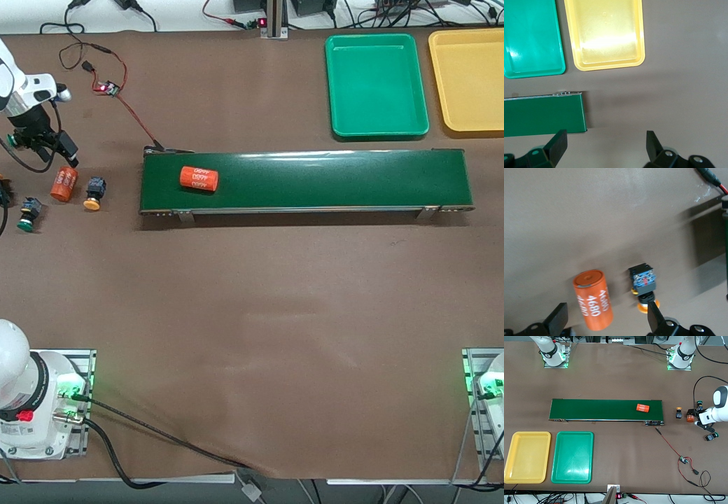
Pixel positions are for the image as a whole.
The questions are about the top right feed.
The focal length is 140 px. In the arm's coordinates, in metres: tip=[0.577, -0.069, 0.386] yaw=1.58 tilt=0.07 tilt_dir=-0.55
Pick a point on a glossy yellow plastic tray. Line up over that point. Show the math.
Glossy yellow plastic tray: at (605, 34)
Where the gripper would land: (616, 82)
Offset right in the picture ≈ -0.038 m
Offset up in the picture ≈ 0.184 m
Picture right, in the arm's axes = (cos(yaw), sin(yaw)) = (cos(1.58), sin(1.58)) = (-0.009, 1.000)
Picture up, in the arm's axes = (-sin(yaw), cos(yaw)) = (-1.000, -0.009)
Move = offset right · picture right + offset up · picture up = -0.038 · (-0.009, 1.000) + 0.184 · (-1.000, -0.009) = (-0.184, -0.040) m
Target = tip + move = (0.577, -0.069) + (-0.184, -0.040) = (0.393, -0.109) m
Distance to move = √((-0.184)² + (-0.040)²) = 0.188 m
Lined up before moving (within 0.02 m)? 0.188 ≥ 0.02, so no
